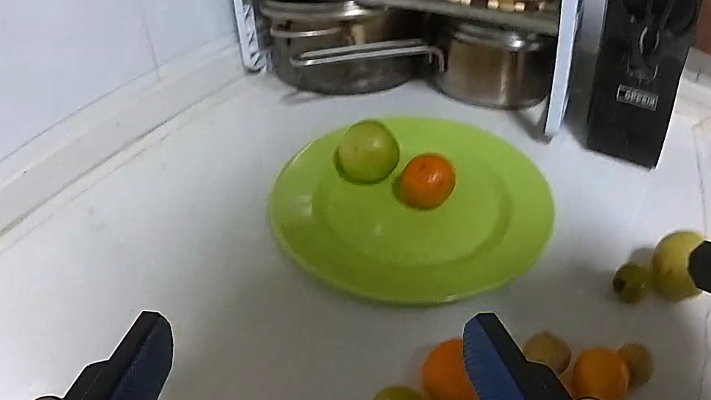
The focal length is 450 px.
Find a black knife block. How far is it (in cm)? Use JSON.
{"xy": [644, 68], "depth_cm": 32.6}
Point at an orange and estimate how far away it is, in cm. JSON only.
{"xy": [427, 182], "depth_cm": 33.1}
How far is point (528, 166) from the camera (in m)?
0.355
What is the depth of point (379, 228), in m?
0.337
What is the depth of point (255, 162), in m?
0.435
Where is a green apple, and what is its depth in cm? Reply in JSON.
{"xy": [366, 150], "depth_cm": 35.7}
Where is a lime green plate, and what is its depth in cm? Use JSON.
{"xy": [468, 259], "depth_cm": 29.8}
